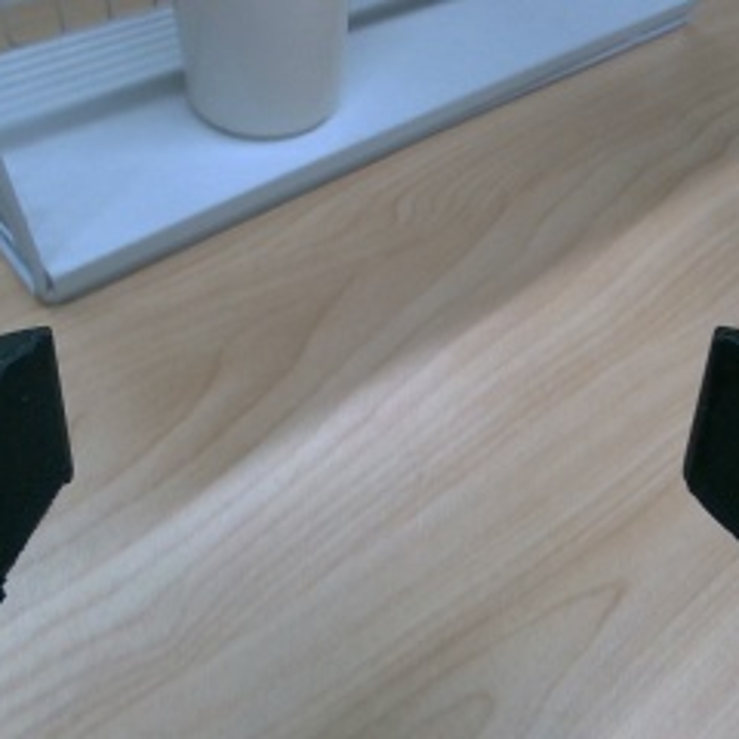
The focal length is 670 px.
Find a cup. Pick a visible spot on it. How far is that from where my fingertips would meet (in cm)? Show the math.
Where the fingertips would meet: pixel (389, 381), depth ≈ 11.2 cm
Cup: pixel (260, 44), depth ≈ 23.9 cm
Forward = object depth - fingertip depth = 23.9 - 11.2 = 12.7 cm
Right of the fingertips ≈ -3.5 cm
Down from the fingertips ≈ -11.9 cm
Straight-line distance = √(forward² + right² + down²) = √(12.7² + (-3.5)² + (-11.9)²) = 17.8 cm
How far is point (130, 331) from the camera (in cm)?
22.9
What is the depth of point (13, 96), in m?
0.290
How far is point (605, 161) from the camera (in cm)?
30.6
